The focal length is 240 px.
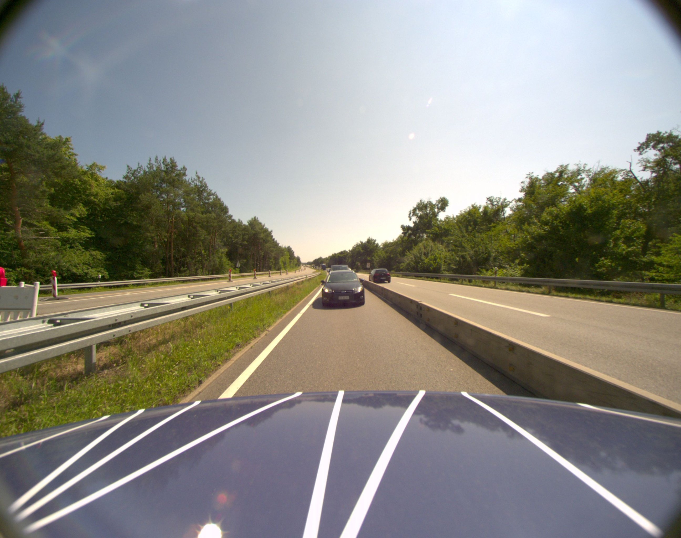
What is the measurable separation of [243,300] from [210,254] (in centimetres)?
3941

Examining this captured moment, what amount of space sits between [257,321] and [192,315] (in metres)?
2.08

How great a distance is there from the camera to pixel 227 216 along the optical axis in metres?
40.6

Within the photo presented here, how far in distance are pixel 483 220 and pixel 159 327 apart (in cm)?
4293

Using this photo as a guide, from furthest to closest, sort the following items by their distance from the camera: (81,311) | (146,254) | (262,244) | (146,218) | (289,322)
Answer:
1. (262,244)
2. (146,254)
3. (146,218)
4. (81,311)
5. (289,322)

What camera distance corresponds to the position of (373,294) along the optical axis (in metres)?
14.1

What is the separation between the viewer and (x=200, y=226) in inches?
1440

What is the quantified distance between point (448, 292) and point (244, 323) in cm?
1232

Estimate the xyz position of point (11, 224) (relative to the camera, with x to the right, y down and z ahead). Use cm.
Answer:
(-2788, -394, 2019)

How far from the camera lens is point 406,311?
26.2 feet

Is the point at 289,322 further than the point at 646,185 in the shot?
No

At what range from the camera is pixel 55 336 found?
291cm

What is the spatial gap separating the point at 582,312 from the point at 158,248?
132 ft

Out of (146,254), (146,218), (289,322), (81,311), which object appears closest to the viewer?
(289,322)

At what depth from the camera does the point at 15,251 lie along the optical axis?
18.2 meters

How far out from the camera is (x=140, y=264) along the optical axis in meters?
29.6

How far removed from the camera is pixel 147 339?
3625mm

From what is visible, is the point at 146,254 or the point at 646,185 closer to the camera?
the point at 646,185

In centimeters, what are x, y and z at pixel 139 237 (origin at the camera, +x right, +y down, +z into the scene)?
(-2361, -398, 2790)

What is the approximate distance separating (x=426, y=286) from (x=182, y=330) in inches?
707

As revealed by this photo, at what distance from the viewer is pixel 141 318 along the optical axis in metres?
4.21

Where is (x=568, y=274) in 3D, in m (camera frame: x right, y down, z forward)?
(13.67, 0.18, 14.45)

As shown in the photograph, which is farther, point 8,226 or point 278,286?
point 8,226
